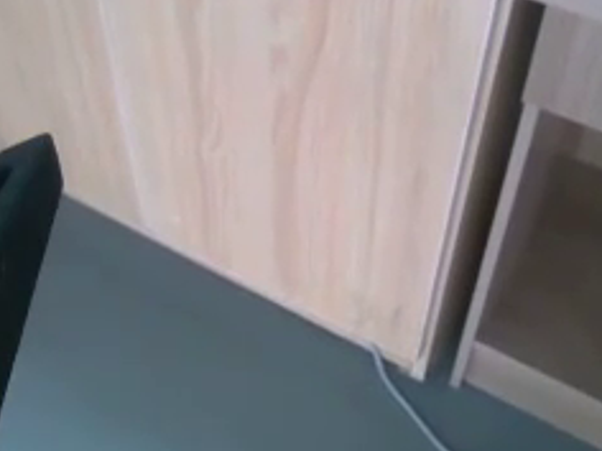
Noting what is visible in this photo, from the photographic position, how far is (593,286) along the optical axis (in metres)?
1.131

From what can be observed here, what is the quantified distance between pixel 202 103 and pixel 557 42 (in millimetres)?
421

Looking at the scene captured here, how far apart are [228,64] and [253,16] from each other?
0.277 feet

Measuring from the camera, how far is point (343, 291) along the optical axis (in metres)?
1.074

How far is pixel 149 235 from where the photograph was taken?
123.0 centimetres

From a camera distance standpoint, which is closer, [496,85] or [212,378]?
[496,85]

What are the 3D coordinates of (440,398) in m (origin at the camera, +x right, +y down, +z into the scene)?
(0.190, 0.239, 1.166)

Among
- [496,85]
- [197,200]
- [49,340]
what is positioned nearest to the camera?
[496,85]

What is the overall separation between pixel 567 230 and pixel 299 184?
0.435 meters

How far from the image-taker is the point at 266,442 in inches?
44.51

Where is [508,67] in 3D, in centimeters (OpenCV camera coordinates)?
(18.7, -14.2, 75.4)

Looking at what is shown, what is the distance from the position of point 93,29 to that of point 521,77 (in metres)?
0.491

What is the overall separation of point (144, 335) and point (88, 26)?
1.534 feet

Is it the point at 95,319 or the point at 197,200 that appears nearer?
the point at 197,200

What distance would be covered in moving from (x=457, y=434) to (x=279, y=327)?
291 millimetres

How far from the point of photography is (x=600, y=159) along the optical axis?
120.6 centimetres

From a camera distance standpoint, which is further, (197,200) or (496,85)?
(197,200)

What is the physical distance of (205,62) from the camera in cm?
90.7

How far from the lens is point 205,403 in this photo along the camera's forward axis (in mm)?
1163

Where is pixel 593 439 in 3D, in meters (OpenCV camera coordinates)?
(0.381, 0.280, 1.106)

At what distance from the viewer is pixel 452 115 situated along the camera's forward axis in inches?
30.78

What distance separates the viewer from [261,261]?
44.33 inches

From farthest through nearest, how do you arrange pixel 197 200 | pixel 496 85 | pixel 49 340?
pixel 49 340
pixel 197 200
pixel 496 85
